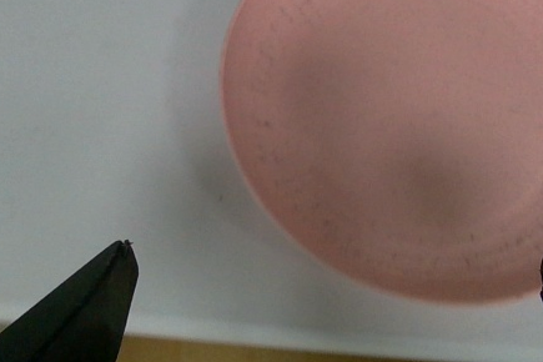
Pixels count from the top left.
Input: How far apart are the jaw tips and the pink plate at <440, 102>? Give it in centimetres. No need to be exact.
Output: 20cm
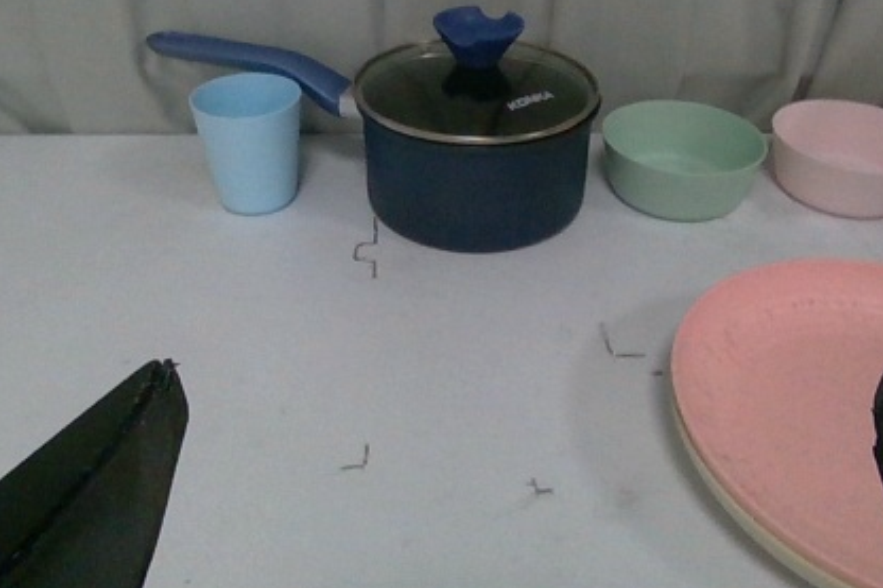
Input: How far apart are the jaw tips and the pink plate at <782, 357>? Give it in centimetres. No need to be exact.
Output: 41cm
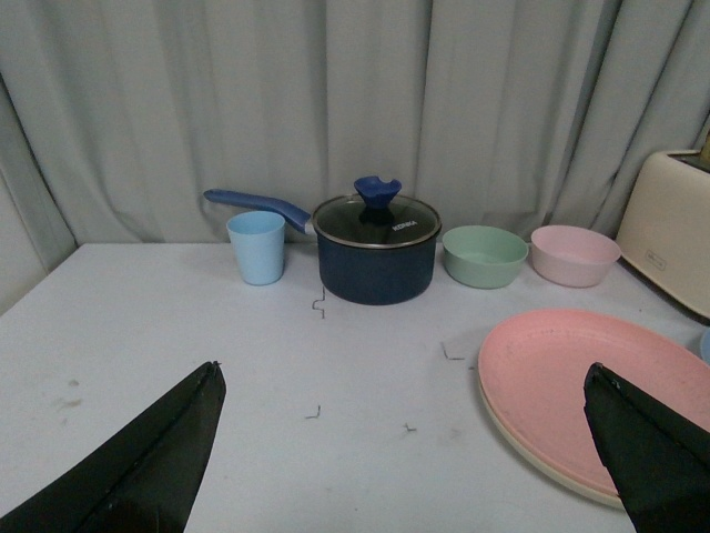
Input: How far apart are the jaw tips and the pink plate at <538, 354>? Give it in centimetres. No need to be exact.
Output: 42cm
